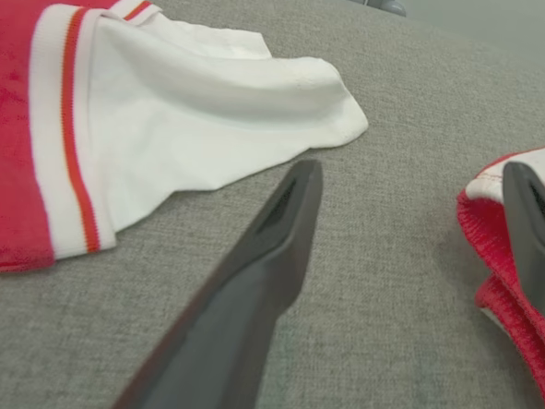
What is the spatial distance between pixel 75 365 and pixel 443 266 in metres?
0.12

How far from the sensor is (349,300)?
0.521ft

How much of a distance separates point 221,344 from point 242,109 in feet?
0.44

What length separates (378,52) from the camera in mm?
270

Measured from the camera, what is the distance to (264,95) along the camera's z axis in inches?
7.42

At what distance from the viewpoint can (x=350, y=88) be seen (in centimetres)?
23.4

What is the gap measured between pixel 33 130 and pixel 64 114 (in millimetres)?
11

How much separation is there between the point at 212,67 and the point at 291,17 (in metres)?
0.12

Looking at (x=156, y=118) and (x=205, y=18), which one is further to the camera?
(x=205, y=18)

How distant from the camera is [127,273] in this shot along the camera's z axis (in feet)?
0.51

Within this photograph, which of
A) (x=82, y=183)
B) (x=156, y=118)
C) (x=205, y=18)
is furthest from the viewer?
(x=205, y=18)

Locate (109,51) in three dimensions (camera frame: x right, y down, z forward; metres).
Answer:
(-0.059, -0.057, 0.179)

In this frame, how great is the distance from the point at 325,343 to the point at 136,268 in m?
0.06

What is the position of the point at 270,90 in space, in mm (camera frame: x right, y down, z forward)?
(-1, -47, 188)

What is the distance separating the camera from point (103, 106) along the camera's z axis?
18.3cm

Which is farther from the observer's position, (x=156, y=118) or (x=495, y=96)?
(x=495, y=96)

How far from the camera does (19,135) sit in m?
0.17

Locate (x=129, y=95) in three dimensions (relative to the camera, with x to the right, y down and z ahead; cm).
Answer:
(-5.3, -4.2, 18.7)

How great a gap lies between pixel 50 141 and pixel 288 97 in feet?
0.28

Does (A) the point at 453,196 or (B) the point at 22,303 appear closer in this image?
(B) the point at 22,303

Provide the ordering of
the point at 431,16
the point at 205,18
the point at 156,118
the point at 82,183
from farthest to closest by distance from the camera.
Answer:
the point at 431,16 → the point at 205,18 → the point at 156,118 → the point at 82,183

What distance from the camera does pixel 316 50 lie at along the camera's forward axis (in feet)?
0.84

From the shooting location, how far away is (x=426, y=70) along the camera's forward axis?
26.5 centimetres
